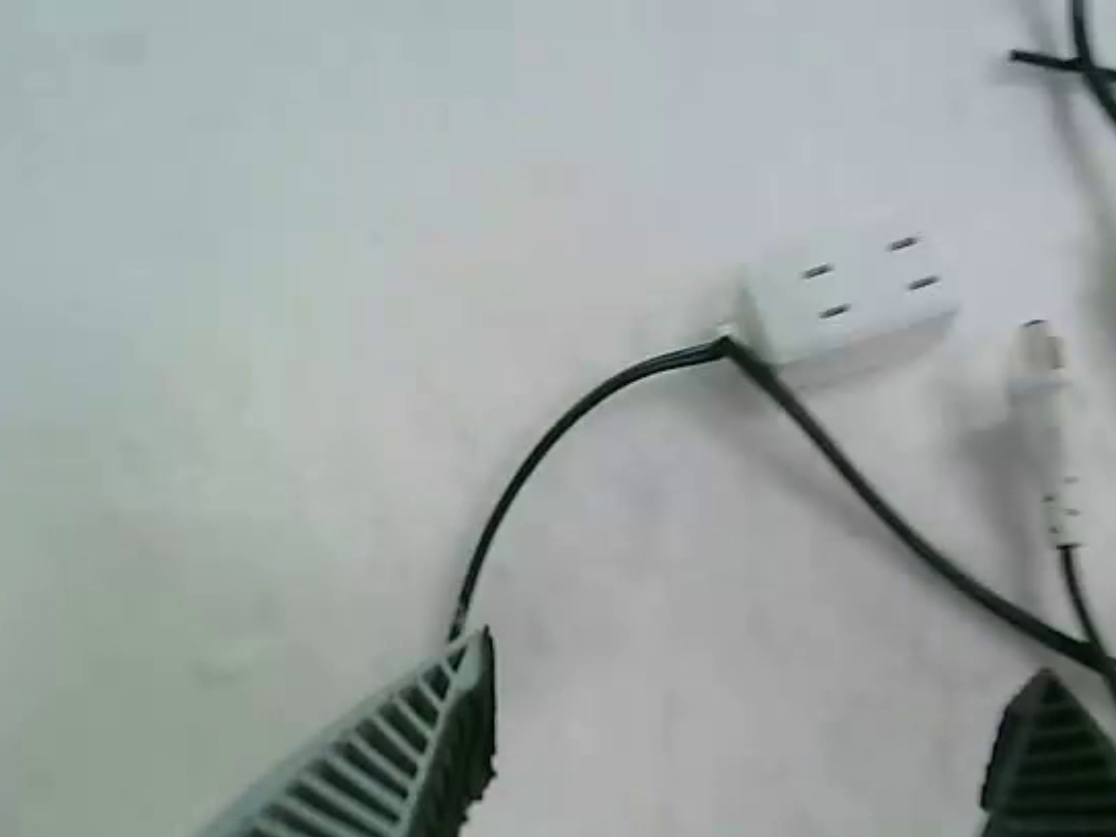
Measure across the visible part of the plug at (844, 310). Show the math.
Real size: about 3.5 cm
Opposite edges: (820, 236), (864, 368)
Size in the image = sqrt((864 - 820)^2 + (368 - 236)^2) = 139 px
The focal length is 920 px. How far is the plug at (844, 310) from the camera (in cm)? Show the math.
Depth = focal length * real size / size in the image = 920 * 3.5 / 139 = 23.2 cm
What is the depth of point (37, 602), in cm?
23.5
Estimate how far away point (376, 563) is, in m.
0.23
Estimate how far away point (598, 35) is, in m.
0.28
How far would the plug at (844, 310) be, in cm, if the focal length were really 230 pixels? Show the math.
Depth = focal length * real size / size in the image = 230 * 3.5 / 139 = 5.8 cm
